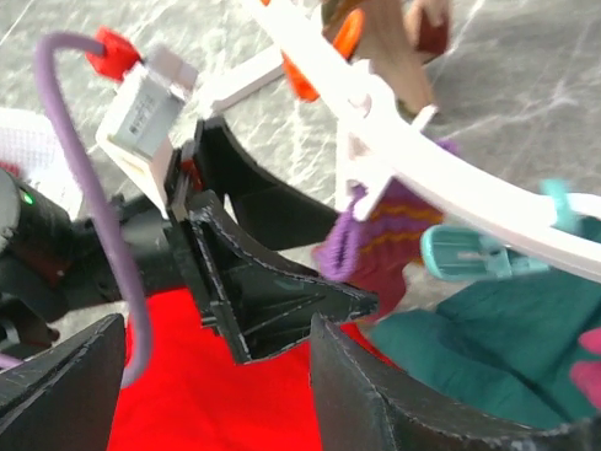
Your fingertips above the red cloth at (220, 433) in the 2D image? Yes.
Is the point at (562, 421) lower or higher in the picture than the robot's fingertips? Lower.
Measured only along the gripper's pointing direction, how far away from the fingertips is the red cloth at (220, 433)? 9.5 centimeters.
